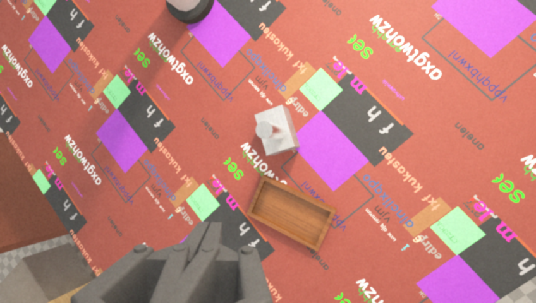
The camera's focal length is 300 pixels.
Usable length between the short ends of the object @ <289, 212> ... 115mm
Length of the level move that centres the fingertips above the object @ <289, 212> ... 63mm
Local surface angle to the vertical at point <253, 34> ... 90°
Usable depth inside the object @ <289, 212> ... 9mm
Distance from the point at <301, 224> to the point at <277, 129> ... 170mm
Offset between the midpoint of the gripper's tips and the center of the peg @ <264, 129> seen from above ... 85mm
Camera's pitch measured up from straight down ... 17°
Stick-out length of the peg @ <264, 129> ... 68mm
